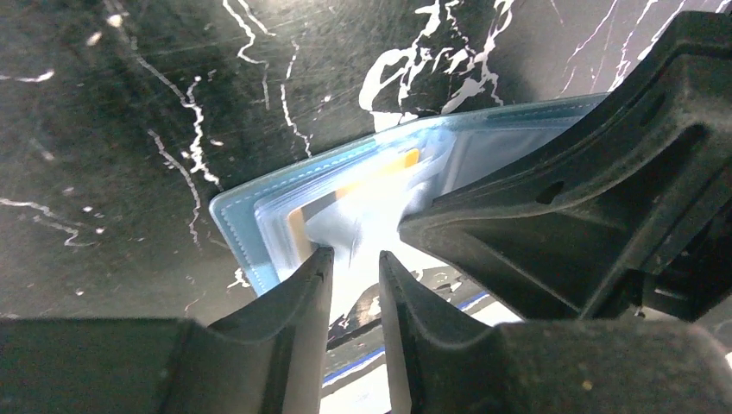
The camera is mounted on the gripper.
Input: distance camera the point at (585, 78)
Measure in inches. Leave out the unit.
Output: 6.6
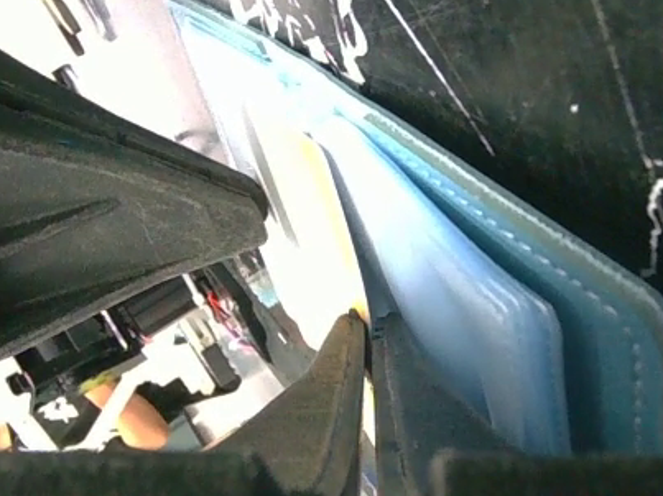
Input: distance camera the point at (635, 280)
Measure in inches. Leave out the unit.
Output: 2.9
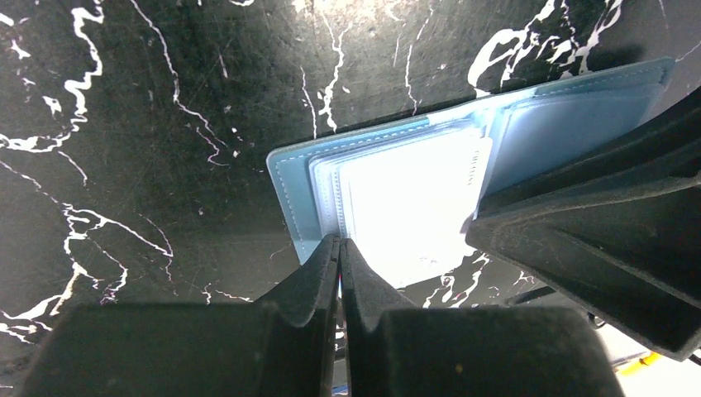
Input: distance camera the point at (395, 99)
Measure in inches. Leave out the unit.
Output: 4.7
